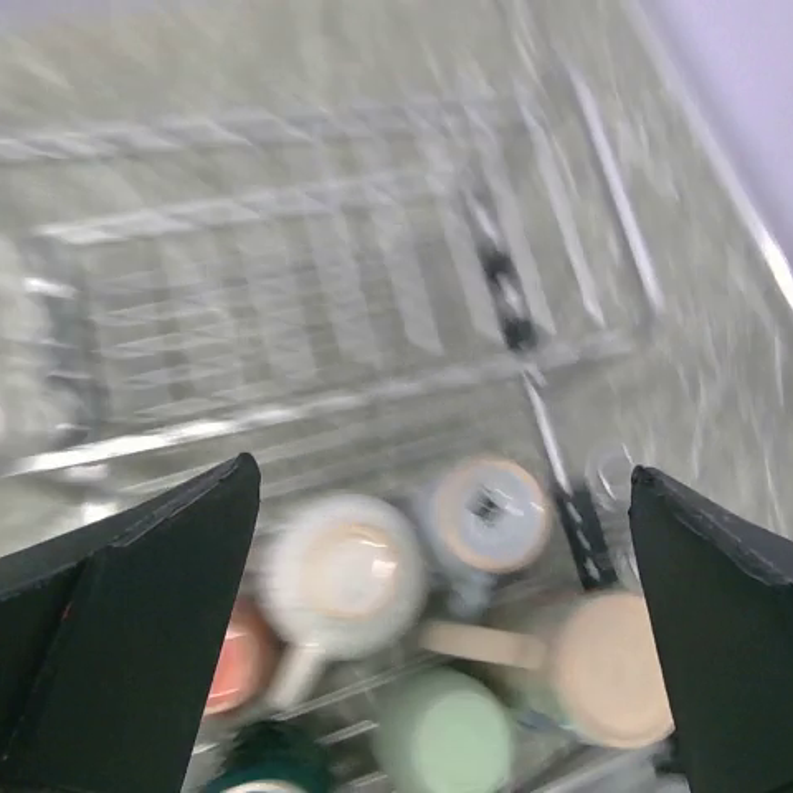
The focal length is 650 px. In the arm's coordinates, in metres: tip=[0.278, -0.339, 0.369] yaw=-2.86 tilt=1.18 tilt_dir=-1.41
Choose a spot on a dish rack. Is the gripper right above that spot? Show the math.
Dish rack: pixel (374, 296)
Going straight down, the gripper lands at: (343, 541)
Gap right in the image ≈ 0.023 m
Gap up in the image ≈ 0.209 m
Image right, in the arm's axes = (cos(yaw), sin(yaw)) = (cos(-2.86), sin(-2.86)) = (-0.961, -0.278)
Image up, in the arm's axes = (-sin(yaw), cos(yaw)) = (0.278, -0.961)
Move = gap right × image right + gap up × image up = 0.023 × (-0.961, -0.278) + 0.209 × (0.278, -0.961) = (0.036, -0.207) m
New position = tip + move = (0.278, -0.339) + (0.036, -0.207) = (0.314, -0.546) m
Distance to move = √(0.036² + (-0.207)²) = 0.210 m
Lined up (within 0.02 m)? 0.210 ≥ 0.02, so no
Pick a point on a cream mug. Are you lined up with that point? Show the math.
Cream mug: pixel (344, 570)
Going straight down, the gripper lands at: (343, 541)
Gap right in the image ≈ 0.002 m
Gap up in the image ≈ -0.015 m
Image right, in the arm's axes = (cos(yaw), sin(yaw)) = (cos(-2.86), sin(-2.86)) = (-0.961, -0.278)
Image up, in the arm's axes = (-sin(yaw), cos(yaw)) = (0.278, -0.961)
Move = gap right × image right + gap up × image up = 0.002 × (-0.961, -0.278) + (-0.015) × (0.278, -0.961) = (-0.006, 0.014) m
New position = tip + move = (0.278, -0.339) + (-0.006, 0.014) = (0.272, -0.325) m
Distance to move = √((-0.006)² + 0.014²) = 0.015 m
Lined up (within 0.02 m)? 0.015 < 0.02, so yes
